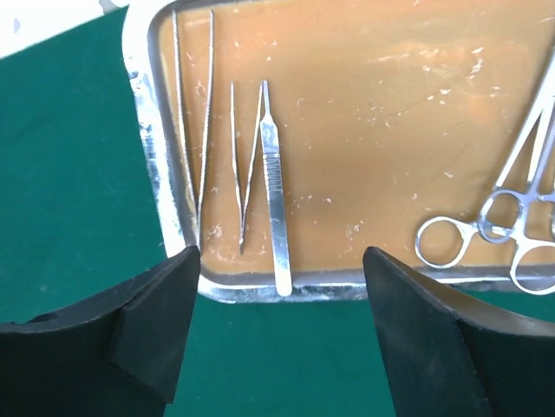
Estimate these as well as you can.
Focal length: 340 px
(1) What depth does the camera see the tweezers located at 242,228 at, in centimeters?
Solution: 21.1 cm
(2) What depth does the camera see the point at 328,255 at, in centimeters?
Solution: 21.0 cm
(3) What depth does the camera see the flat handle located at 272,191 at, in centimeters?
Solution: 19.8 cm
